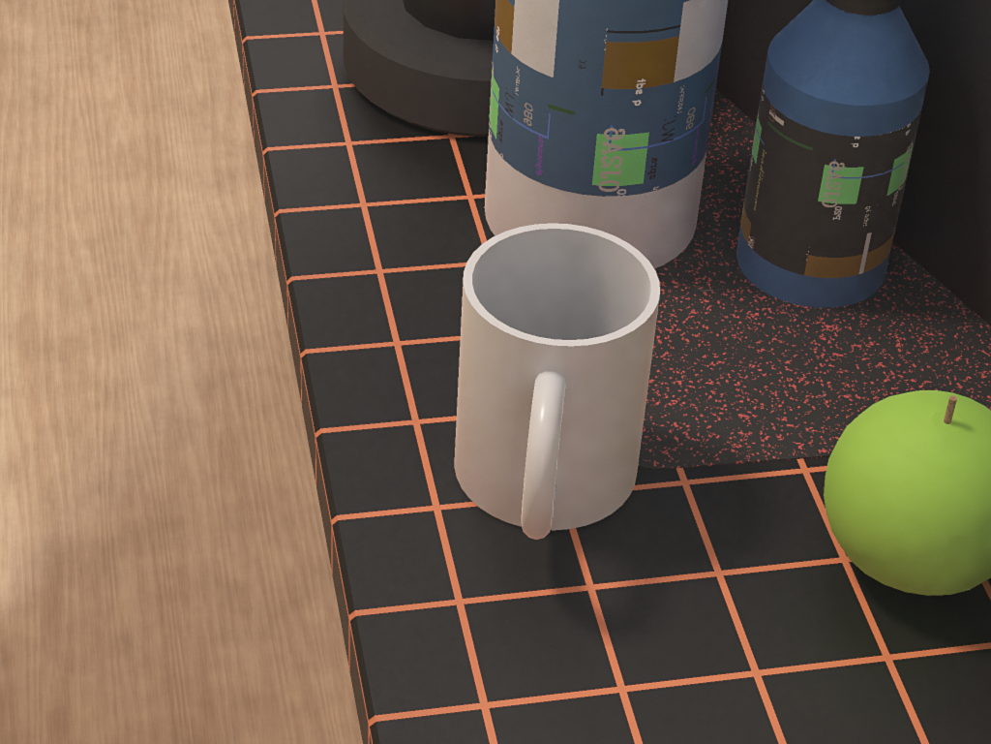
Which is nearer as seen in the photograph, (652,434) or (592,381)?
(592,381)

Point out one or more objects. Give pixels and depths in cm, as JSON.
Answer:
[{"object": "mug", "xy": [554, 375], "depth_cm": 65.8}]

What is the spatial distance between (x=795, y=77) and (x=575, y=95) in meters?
0.081

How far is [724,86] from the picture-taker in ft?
3.014

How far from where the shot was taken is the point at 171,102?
2444 mm

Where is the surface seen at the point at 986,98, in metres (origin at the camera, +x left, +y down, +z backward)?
(-0.184, -0.102, -0.766)

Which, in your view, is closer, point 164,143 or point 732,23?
point 732,23

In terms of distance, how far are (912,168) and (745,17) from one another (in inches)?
4.56

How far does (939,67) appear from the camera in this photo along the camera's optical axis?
30.90 inches

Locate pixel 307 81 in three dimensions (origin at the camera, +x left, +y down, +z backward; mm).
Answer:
(84, -129, -914)

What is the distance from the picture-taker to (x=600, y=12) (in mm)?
737

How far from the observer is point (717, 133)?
2.947 feet

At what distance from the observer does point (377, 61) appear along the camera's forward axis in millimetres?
880

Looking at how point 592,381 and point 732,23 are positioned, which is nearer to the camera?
point 592,381

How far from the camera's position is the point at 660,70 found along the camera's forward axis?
2.482 feet

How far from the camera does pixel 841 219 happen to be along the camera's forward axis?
78.0 centimetres

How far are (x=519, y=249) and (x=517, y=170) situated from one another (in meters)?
0.104

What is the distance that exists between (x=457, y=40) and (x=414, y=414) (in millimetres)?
204
